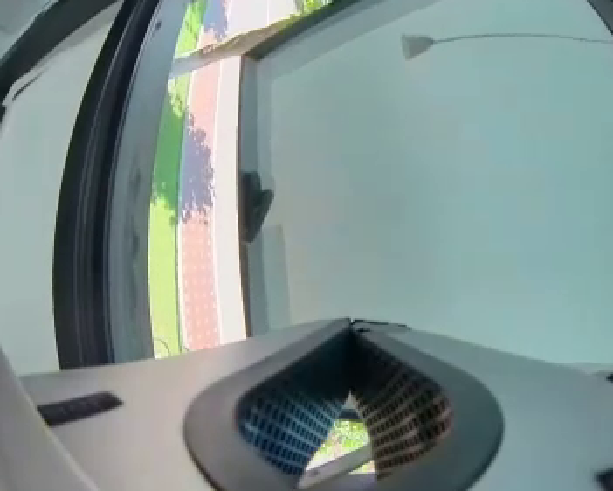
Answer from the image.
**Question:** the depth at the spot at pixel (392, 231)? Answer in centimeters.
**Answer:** It's about 40.1 cm away.

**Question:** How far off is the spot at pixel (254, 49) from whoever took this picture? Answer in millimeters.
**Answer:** About 567 mm from the camera.

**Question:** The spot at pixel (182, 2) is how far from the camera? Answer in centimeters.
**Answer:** Maybe 38.1 cm.

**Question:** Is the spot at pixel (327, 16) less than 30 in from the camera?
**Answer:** Yes

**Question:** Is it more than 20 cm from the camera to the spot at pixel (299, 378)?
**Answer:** No

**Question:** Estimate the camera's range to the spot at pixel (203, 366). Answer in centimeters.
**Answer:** 7.6 cm.

